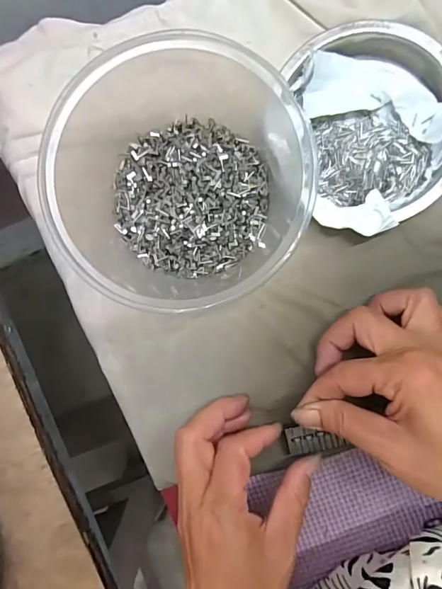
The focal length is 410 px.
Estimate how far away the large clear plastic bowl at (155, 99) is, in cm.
24.8
